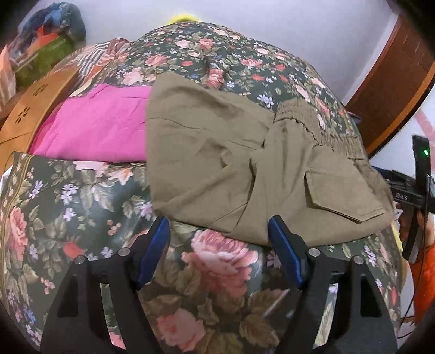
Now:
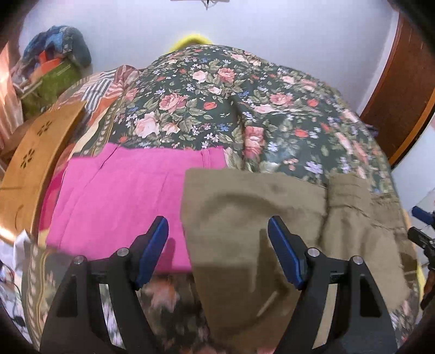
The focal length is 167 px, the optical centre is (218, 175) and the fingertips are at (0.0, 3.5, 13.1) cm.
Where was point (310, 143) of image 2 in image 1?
[264, 84]
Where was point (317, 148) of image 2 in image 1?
[270, 88]
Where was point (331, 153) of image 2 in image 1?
[285, 94]
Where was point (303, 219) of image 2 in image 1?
[244, 118]
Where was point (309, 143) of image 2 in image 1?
[264, 84]
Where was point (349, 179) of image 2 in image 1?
[293, 102]
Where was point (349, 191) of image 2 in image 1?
[291, 109]
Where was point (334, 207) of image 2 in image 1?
[278, 120]
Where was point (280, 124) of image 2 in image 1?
[240, 70]
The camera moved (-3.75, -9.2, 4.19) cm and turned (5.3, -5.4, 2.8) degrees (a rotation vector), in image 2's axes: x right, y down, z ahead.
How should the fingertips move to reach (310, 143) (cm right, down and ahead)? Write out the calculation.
Match in image 1: (264, 84)
Lens distortion: too large to triangulate
Depth ≈ 21.6 cm
Right of the camera ≈ 13.5 cm
Down from the camera ≈ -4.7 cm
From the fingertips = (right, down, depth) − fingertips = (13.5, -4.7, 21.6) − (0.0, 3.5, 13.1) = (13.5, -8.2, 8.5) cm
Would the fingertips close on that exact spot? no
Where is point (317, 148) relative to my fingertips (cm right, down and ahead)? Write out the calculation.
Match in image 1: (270, 88)
Lens distortion: too large to triangulate
Depth ≈ 21.2 cm
Right of the camera ≈ 14.5 cm
Down from the camera ≈ -4.0 cm
From the fingertips = (right, down, depth) − fingertips = (14.5, -4.0, 21.2) − (0.0, 3.5, 13.1) = (14.5, -7.5, 8.1) cm
Would the fingertips close on that exact spot? no
